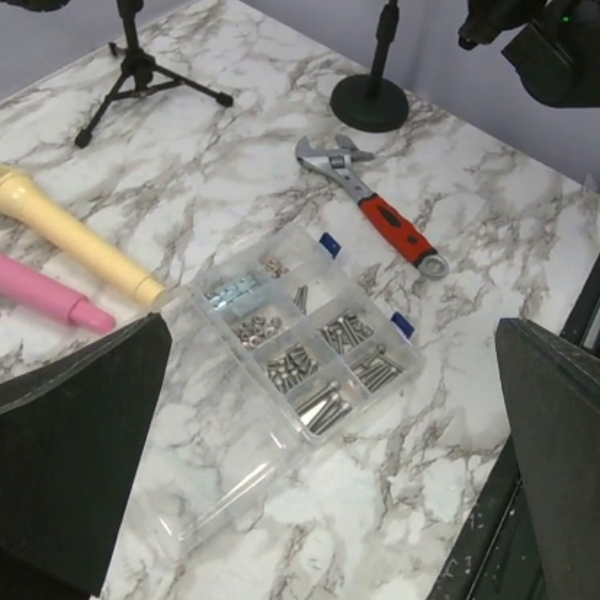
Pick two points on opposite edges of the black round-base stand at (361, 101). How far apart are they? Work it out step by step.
True size ≈ 10.6 cm
Edge pixels: (333, 94), (407, 114)
Size in pixels = √((407 - 333)² + (114 - 94)²) = 77 px
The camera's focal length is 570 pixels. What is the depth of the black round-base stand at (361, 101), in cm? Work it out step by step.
Depth = focal length · true size / size in pixels = 570 · 10.6 / 77 = 78.5 cm
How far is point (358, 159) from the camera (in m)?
0.73
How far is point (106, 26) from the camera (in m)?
0.79
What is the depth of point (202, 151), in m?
0.70
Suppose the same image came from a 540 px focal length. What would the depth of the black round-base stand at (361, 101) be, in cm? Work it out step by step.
Depth = focal length · true size / size in pixels = 540 · 10.6 / 77 = 74.3 cm
